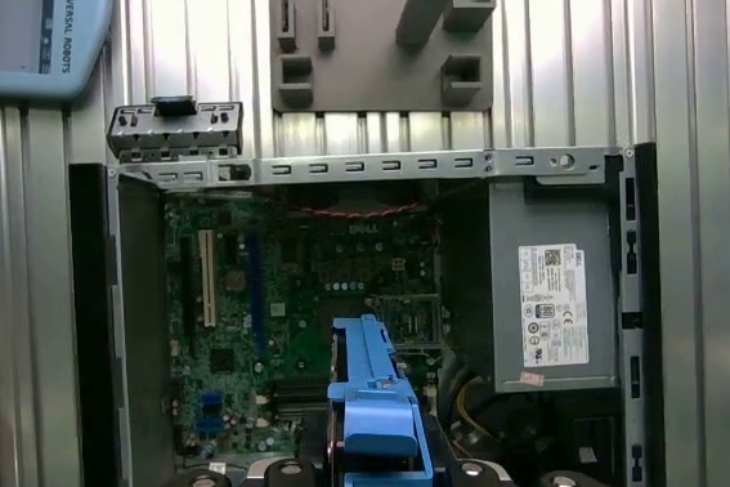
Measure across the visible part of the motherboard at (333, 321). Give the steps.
Physical span: about 24.7 cm
Endpoints: (171, 328), (445, 317)
Span in pixels = sqrt((445 - 171)^2 + (328 - 317)^2) = 274 px
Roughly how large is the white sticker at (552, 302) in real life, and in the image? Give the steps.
Physical span: about 7.7 cm
Endpoints: (550, 245), (556, 364)
Span in pixels = sqrt((556 - 550)^2 + (364 - 245)^2) = 119 px
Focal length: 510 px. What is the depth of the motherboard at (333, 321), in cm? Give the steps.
Depth = focal length * physical span / span in pixels = 510 * 24.7 / 274 = 46.0 cm
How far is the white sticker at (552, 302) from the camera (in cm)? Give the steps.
Depth = focal length * physical span / span in pixels = 510 * 7.7 / 119 = 33.0 cm
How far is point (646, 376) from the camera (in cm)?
31.8
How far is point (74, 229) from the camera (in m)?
0.305
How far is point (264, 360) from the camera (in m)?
0.466
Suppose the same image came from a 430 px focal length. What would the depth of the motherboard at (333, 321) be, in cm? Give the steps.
Depth = focal length * physical span / span in pixels = 430 * 24.7 / 274 = 38.8 cm
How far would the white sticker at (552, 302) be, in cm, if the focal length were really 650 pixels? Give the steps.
Depth = focal length * physical span / span in pixels = 650 * 7.7 / 119 = 42.1 cm
